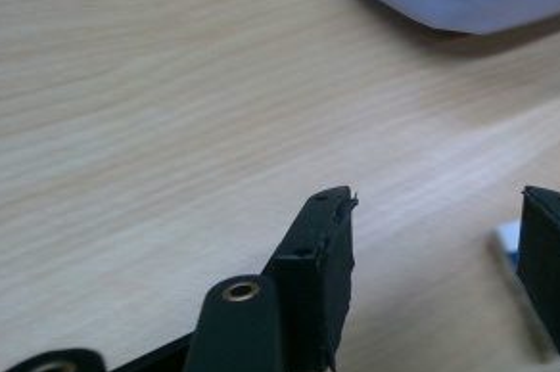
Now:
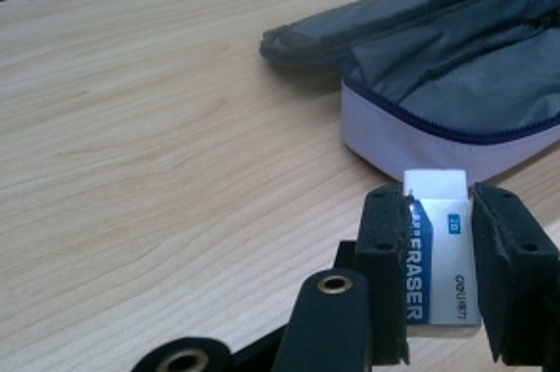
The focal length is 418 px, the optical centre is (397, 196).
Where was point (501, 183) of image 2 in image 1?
[522, 46]
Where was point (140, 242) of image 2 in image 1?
[101, 59]
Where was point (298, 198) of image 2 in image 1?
[292, 35]
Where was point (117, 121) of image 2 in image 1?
out of view
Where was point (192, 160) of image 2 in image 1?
out of view
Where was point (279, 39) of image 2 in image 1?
out of view
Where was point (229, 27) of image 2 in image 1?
out of view
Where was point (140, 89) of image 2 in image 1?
out of view
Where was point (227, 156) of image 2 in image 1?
out of view
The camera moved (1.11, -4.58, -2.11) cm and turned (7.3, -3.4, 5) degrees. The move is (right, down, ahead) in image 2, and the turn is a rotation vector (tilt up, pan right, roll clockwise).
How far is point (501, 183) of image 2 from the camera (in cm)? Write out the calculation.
Match in image 1: (522, 46)
Lens distortion: small
With the camera's turn undone = (522, 46) rotated by (-7.3, 3.4, -5) degrees = (533, 91)
Shift in y = 91 − 183 = -92 px
Pixels from centre = 91 − 196 = -105 px
Depth = (focal length × move down − pixels from centre × move ahead) / shift = (418 × (-4.58) − (-105) × (-2.11)) / (-92) = (-1914.44 − 221.55) / (-92) = -2135.99 / (-92) = 23.2 cm
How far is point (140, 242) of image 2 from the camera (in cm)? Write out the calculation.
Match in image 1: (101, 59)
Lens distortion: small
With the camera's turn undone = (101, 59) rotated by (-7.3, 3.4, -5) degrees = (137, 143)
Shift in y = 143 − 242 = -99 px
Pixels from centre = 143 − 196 = -53 px
Depth = (focal length × move down − pixels from centre × move ahead) / shift = (418 × (-4.58) − (-53) × (-2.11)) / (-99) = (-1914.44 − 111.83) / (-99) = -2026.27 / (-99) = 20.5 cm
